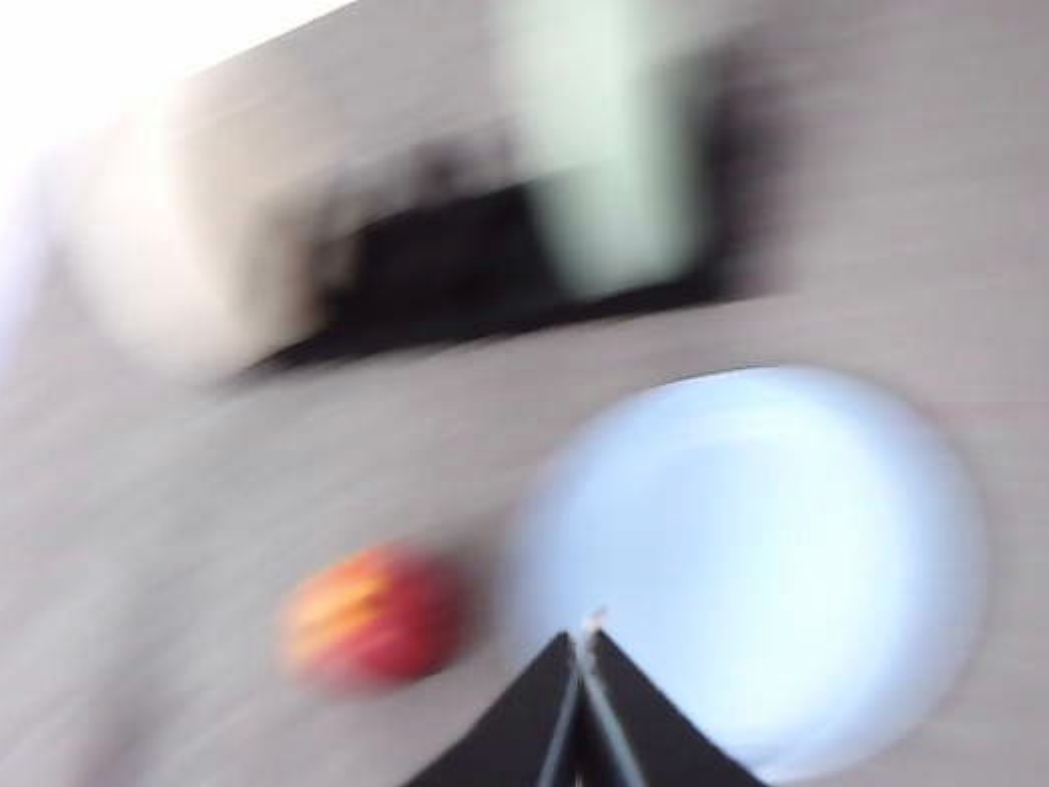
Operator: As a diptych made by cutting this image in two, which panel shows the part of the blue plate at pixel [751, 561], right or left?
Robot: right
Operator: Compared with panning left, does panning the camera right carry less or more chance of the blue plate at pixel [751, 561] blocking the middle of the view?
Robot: more
